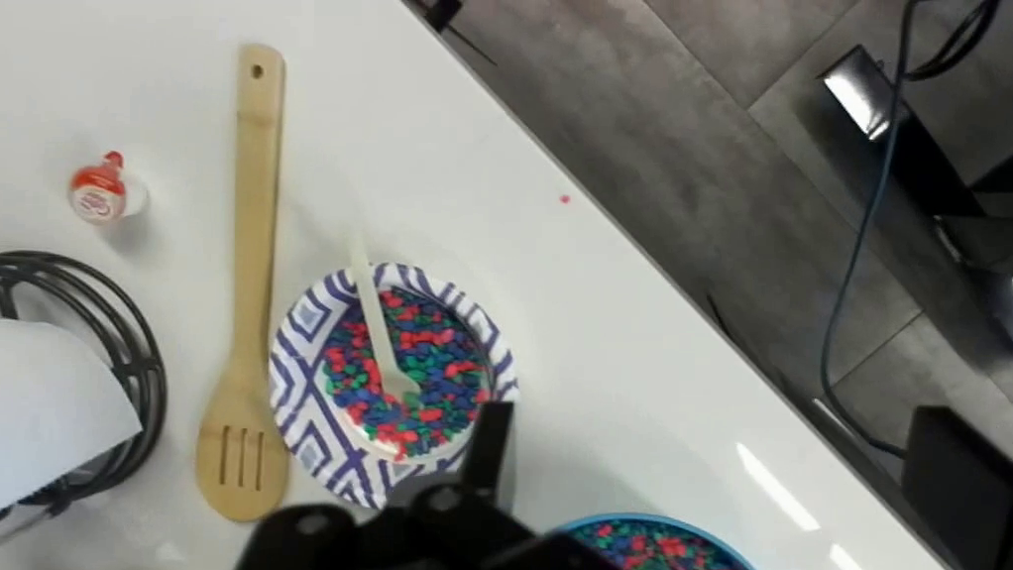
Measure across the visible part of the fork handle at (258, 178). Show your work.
True span ≈ 18.5 cm
Endpoints: (253, 355), (262, 44)
Span in pixels = √((262 − 253)² + (355 − 44)²) = 311 px
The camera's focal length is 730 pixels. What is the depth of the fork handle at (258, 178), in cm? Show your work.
Distance from the camera = focal length × true span ÷ span in pixels = 730 × 18.5 ÷ 311 = 43.4 cm
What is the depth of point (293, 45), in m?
0.43
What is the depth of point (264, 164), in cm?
43.7
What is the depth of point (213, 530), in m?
0.50
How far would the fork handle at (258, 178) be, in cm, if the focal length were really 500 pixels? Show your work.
Distance from the camera = focal length × true span ÷ span in pixels = 500 × 18.5 ÷ 311 = 29.7 cm
